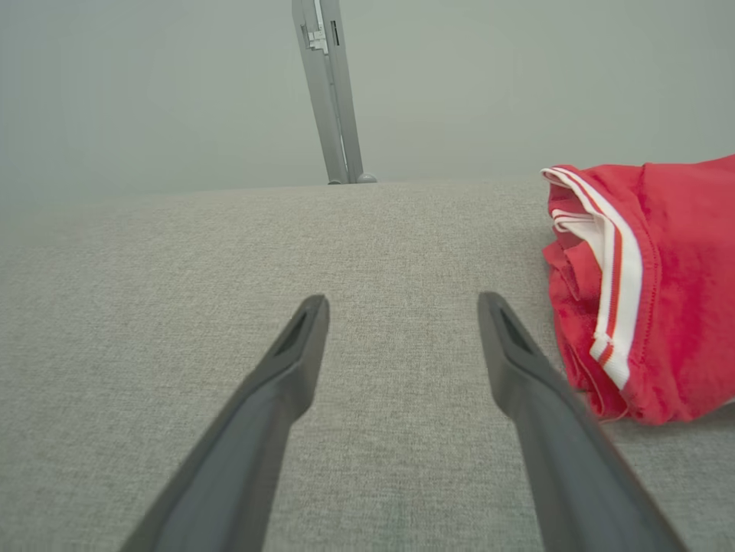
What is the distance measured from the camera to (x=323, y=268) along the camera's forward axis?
28.2 centimetres

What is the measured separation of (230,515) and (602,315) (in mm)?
172

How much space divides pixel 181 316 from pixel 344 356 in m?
0.123

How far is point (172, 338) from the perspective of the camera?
0.245 metres

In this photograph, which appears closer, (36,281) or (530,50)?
(36,281)

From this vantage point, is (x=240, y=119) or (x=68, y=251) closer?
(x=68, y=251)

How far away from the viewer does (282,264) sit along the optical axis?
292 mm

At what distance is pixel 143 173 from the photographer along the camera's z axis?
2.430ft

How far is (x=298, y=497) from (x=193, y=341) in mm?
122

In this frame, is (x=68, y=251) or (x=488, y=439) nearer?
(x=488, y=439)

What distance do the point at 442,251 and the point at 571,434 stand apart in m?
0.224

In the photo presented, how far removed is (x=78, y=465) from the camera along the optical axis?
0.188 meters

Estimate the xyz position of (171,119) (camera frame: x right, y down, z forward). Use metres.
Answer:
(-0.342, -0.273, 0.674)

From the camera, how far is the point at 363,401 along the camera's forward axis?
0.629ft

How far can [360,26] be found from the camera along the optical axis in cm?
56.6

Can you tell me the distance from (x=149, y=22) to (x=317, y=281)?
58.2 centimetres

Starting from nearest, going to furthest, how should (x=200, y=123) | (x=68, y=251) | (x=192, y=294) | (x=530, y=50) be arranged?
(x=192, y=294), (x=68, y=251), (x=530, y=50), (x=200, y=123)

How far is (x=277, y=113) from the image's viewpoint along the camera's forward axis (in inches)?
25.21

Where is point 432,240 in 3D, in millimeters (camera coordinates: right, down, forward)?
(53, -28, 294)

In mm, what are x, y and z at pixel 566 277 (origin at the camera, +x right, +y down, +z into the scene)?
(108, 1, 198)

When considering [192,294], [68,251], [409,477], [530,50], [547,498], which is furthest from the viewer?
[530,50]

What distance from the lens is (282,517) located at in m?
0.158

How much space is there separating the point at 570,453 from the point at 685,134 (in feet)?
2.500
